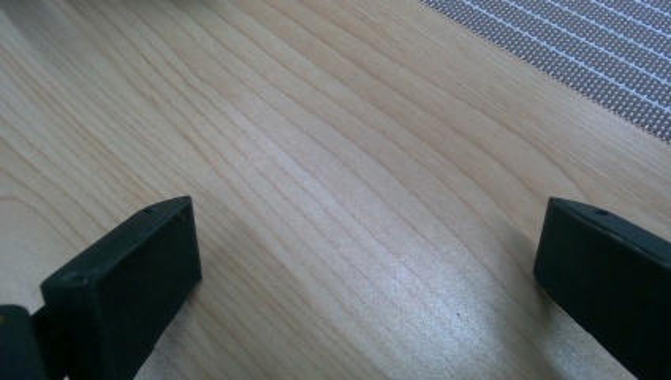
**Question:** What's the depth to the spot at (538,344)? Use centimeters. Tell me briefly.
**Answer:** 8.8 centimeters or so.

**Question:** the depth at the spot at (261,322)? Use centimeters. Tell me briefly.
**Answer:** The spot at (261,322) sits about 9.0 centimeters away.

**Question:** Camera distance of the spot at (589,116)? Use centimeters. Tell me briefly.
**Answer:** 11.9 centimeters.

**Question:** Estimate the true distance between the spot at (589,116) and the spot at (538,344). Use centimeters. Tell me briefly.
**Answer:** Close to 8.1 centimeters.

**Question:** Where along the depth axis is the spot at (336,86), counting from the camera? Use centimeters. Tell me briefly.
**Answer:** Roughly 12.6 centimeters from the viewpoint.

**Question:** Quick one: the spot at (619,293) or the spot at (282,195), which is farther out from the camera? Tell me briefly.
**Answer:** The spot at (282,195) is farther.

